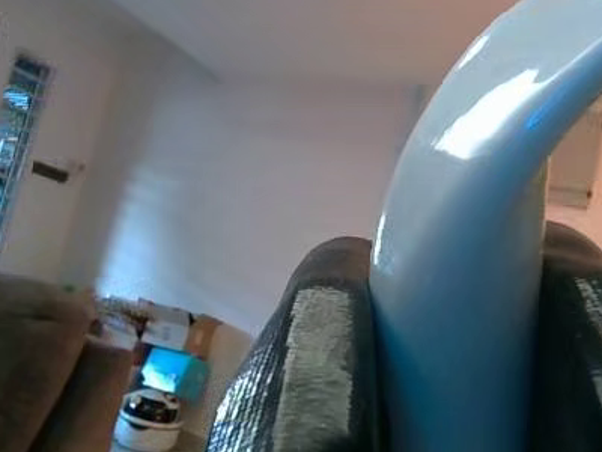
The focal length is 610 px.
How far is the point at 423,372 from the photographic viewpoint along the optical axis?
7.0 cm

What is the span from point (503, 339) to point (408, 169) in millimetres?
26

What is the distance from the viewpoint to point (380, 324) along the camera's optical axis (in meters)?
0.07

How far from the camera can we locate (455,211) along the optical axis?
0.215 ft

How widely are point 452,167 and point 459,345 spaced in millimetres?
20

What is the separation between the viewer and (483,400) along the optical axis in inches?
2.77

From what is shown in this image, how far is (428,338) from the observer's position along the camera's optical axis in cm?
6.8

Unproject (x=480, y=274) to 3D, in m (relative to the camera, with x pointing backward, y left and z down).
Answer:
(-0.065, -0.020, 0.005)

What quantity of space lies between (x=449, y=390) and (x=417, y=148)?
3.1 centimetres

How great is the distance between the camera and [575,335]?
6.2 cm

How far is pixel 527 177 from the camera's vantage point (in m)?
0.07

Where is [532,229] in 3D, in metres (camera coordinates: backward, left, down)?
(-0.065, -0.025, 0.000)

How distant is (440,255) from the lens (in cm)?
6.6

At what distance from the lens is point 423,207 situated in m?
0.07

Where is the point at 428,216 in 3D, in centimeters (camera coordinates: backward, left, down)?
(-6.9, -1.5, -0.1)
